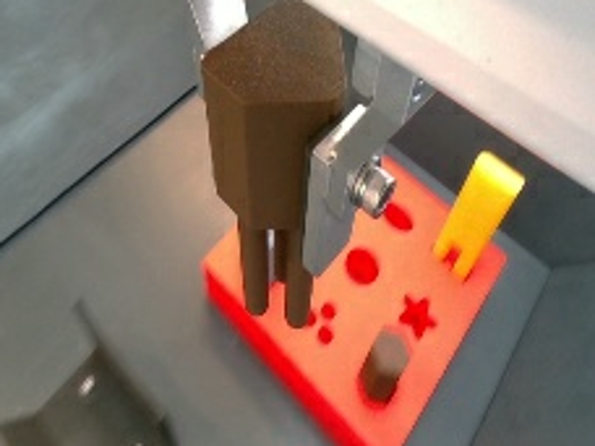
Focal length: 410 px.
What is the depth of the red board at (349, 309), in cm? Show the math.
Real span ~ 23.2 cm
Endpoints: (283, 376), (447, 212)
Span in pixels = sqrt((447 - 283)**2 + (376 - 212)**2) = 232 px
Distance from the camera = focal length * real span / span in pixels = 410 * 23.2 / 232 = 41.0 cm
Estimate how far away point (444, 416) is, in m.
0.411
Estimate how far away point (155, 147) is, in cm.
55.3
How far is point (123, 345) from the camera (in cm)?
43.3
